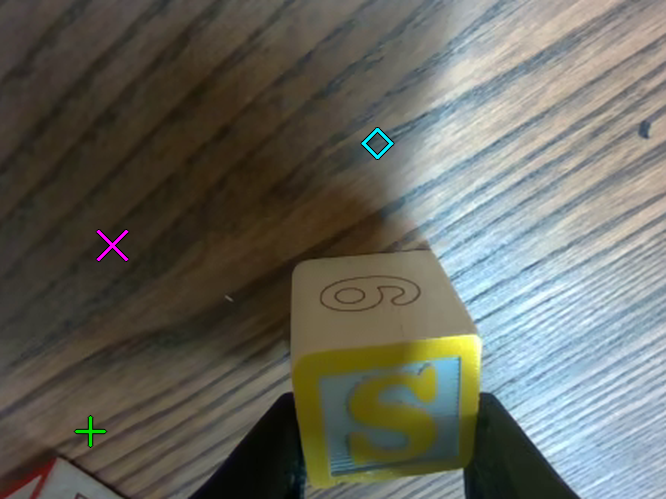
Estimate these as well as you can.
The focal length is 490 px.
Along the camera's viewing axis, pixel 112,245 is 95 mm out.
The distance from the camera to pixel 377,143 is 90 mm.
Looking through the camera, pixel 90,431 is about 113 mm away.
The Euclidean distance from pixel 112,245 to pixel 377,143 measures 53 mm.
